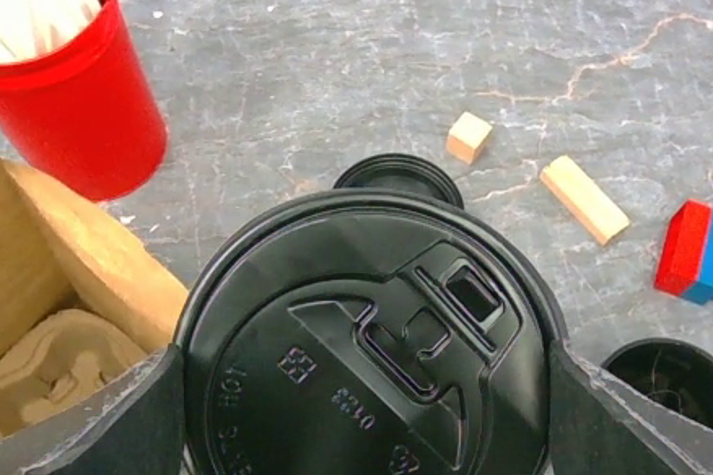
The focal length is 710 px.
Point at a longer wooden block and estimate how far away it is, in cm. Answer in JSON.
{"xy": [585, 199], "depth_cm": 53.5}
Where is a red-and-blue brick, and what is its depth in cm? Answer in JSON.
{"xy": [695, 251], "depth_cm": 50.1}
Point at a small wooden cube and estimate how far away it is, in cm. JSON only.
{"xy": [469, 137], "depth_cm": 54.2}
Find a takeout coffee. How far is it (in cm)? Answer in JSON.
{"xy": [367, 381], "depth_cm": 14.8}
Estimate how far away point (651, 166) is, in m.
0.566
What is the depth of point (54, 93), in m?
0.425
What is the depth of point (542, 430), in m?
0.148
